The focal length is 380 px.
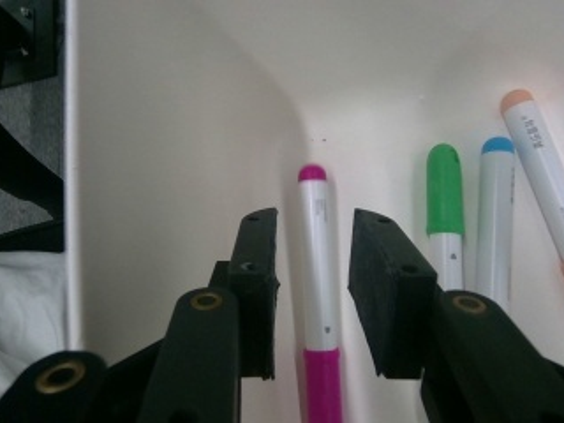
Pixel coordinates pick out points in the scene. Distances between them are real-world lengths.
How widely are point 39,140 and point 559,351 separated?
3.937ft

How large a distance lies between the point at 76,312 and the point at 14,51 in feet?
4.42

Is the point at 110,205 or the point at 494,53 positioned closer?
the point at 110,205

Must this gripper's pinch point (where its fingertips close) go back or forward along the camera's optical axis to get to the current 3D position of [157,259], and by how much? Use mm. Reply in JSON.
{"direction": "back", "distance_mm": 30}

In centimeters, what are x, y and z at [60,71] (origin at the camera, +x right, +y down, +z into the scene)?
(-63.5, -40.2, 108.2)

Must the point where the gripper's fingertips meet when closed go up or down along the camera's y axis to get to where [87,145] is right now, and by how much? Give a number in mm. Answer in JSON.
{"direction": "up", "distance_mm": 19}

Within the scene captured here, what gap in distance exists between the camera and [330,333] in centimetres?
17.9

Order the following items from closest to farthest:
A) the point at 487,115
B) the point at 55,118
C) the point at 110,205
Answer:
the point at 110,205 → the point at 487,115 → the point at 55,118

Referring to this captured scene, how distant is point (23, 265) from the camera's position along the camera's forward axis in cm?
33.7

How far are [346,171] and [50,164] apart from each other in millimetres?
1046

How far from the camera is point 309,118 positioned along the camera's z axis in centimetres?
21.4

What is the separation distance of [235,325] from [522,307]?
17.1cm

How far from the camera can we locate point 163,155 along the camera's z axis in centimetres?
10.5

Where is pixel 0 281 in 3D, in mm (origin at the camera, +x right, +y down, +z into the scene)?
(-242, 60, 323)

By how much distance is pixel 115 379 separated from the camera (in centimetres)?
5.6

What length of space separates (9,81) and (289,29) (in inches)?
48.88

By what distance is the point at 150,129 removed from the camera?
0.10 metres

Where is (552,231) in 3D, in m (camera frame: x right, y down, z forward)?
(0.126, 0.009, 0.180)

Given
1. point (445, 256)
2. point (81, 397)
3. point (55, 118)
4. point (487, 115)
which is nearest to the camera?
point (81, 397)

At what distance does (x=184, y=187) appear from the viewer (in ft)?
0.38

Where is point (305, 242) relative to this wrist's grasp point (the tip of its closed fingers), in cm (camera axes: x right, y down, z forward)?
(0.4, 0.9, 7.6)

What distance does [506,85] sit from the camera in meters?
0.20

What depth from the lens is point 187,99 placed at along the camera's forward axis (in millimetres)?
125

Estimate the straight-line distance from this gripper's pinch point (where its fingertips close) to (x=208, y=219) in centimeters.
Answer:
3.3

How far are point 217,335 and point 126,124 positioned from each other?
56 millimetres

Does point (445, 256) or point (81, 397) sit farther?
point (445, 256)

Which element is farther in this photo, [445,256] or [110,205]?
[445,256]
